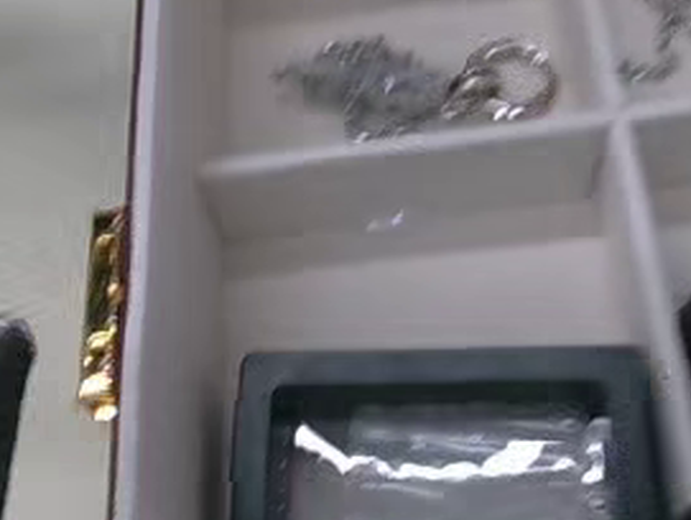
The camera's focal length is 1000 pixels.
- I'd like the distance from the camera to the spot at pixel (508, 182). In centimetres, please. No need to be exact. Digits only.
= 19
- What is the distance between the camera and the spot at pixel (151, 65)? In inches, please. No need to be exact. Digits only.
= 6
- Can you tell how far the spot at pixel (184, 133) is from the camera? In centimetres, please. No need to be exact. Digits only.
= 18
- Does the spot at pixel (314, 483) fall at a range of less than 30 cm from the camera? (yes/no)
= Yes.
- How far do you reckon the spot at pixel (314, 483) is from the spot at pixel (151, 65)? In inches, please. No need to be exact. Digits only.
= 3
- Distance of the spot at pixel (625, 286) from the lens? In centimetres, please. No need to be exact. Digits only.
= 18
